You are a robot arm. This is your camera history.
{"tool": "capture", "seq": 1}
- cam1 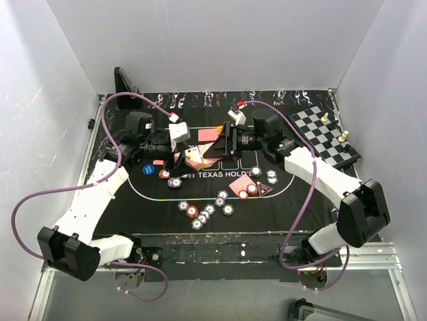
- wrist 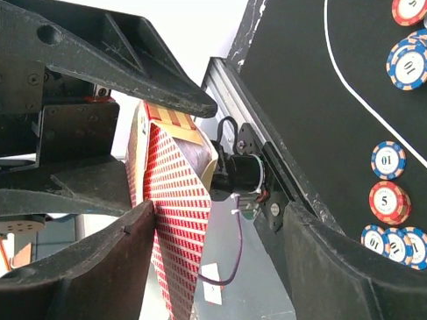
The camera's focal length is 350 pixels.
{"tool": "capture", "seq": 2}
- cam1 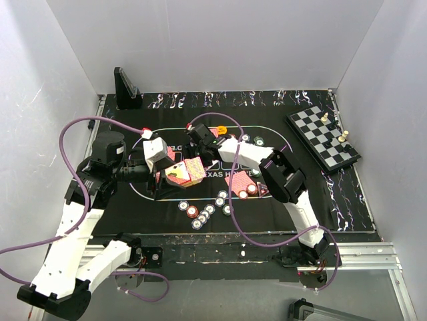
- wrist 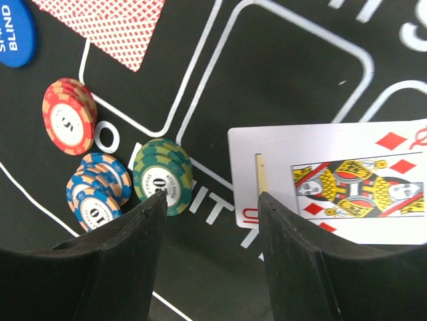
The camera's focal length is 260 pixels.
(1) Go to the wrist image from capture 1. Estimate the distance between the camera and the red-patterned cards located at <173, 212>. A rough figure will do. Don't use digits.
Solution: One hundred thirty millimetres.
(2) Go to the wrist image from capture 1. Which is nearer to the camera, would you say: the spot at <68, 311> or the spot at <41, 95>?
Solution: The spot at <68, 311>.
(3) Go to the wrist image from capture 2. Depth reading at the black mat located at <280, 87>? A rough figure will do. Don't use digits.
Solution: One hundred thirty millimetres.
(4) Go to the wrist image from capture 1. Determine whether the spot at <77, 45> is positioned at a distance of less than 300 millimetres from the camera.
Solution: Yes.
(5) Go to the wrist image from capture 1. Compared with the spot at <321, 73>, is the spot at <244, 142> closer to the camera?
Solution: No.
